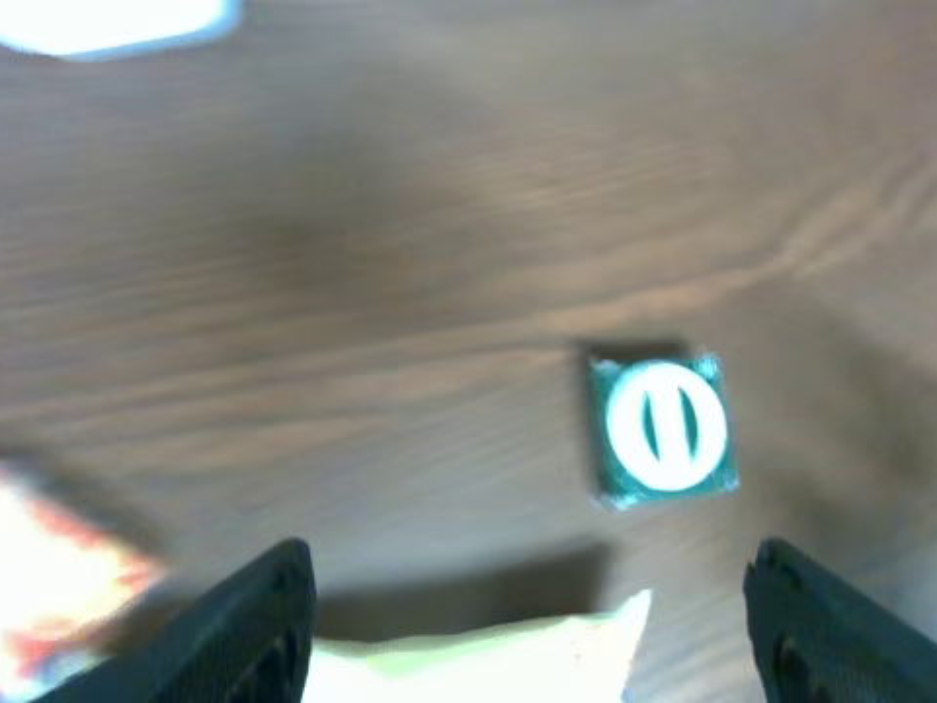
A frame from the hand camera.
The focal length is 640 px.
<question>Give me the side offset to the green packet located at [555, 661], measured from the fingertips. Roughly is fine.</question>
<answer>1 cm right.</answer>
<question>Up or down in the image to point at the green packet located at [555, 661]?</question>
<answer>Down.</answer>
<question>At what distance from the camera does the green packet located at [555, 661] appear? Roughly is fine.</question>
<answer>23 cm.</answer>
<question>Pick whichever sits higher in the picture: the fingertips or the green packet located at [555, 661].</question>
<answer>The fingertips.</answer>
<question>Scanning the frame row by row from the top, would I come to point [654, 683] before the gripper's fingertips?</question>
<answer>No.</answer>
